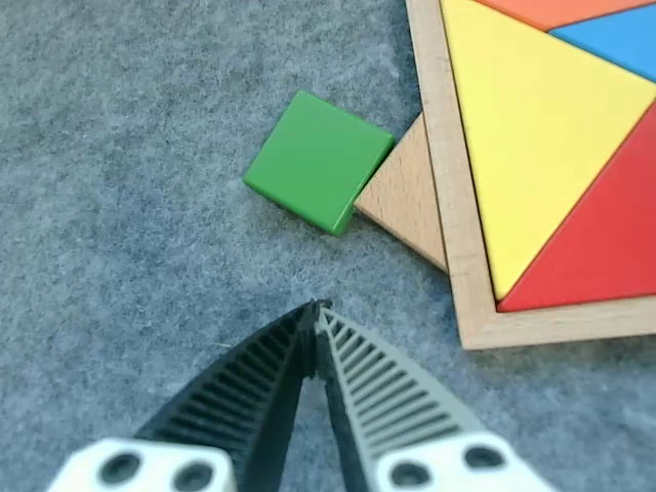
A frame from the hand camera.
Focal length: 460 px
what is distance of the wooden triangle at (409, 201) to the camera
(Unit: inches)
5.4 inches
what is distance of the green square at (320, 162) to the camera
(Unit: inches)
5.7 inches
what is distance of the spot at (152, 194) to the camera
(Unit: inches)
6.8 inches
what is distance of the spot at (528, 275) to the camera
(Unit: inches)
4.8 inches
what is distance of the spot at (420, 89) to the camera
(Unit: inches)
5.6 inches
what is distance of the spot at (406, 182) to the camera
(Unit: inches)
5.4 inches
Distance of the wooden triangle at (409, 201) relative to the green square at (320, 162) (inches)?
1.2 inches
